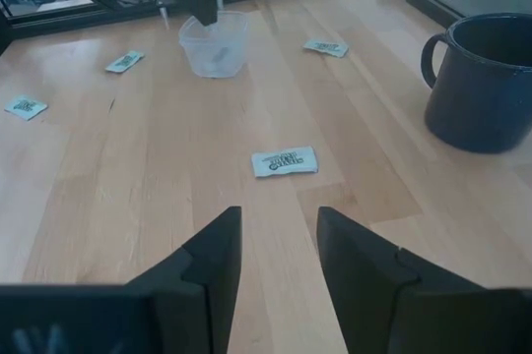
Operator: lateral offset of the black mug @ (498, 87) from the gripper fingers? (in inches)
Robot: Right by 7.3 inches.
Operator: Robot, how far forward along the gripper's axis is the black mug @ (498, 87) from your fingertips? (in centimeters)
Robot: 16.3 centimeters.
